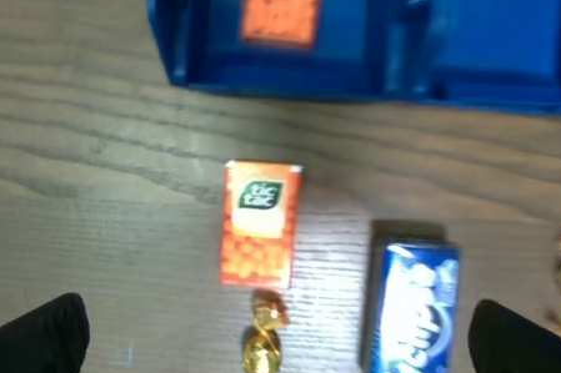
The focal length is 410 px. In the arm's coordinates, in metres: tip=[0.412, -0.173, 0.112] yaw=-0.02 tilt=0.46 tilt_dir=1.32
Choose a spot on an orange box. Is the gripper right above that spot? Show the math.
Orange box: pixel (263, 184)
Where the gripper would land: (261, 241)
Gap right in the picture ≈ 0.000 m
Gap up in the picture ≈ 0.029 m
Picture right, in the arm's axes = (cos(yaw), sin(yaw)) = (cos(-0.02), sin(-0.02)) = (1.000, -0.020)
Picture up, in the arm's axes = (-sin(yaw), cos(yaw)) = (0.020, 1.000)
Move = gap right × picture right + gap up × picture up = 0.000 × (1.000, -0.020) + 0.029 × (0.020, 1.000) = (0.001, 0.029) m
New position = tip + move = (0.412, -0.173) + (0.001, 0.029) = (0.413, -0.144) m
Length of the move = √(0.001² + 0.029²) = 0.029 m
Lined up (within 0.02 m)? 0.029 ≥ 0.02, so no
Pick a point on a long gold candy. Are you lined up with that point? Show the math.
Long gold candy: pixel (263, 347)
Where the gripper would land: (261, 241)
Gap right in the picture ≈ 0.001 m
Gap up in the picture ≈ -0.057 m
Picture right, in the arm's axes = (cos(yaw), sin(yaw)) = (cos(-0.02), sin(-0.02)) = (1.000, -0.020)
Picture up, in the arm's axes = (-sin(yaw), cos(yaw)) = (0.020, 1.000)
Move = gap right × picture right + gap up × picture up = 0.001 × (1.000, -0.020) + (-0.057) × (0.020, 1.000) = (0.000, -0.057) m
New position = tip + move = (0.412, -0.173) + (0.000, -0.057) = (0.412, -0.230) m
Length of the move = √(0.000² + (-0.057)²) = 0.057 m
Lined up (within 0.02 m)? 0.057 ≥ 0.02, so no
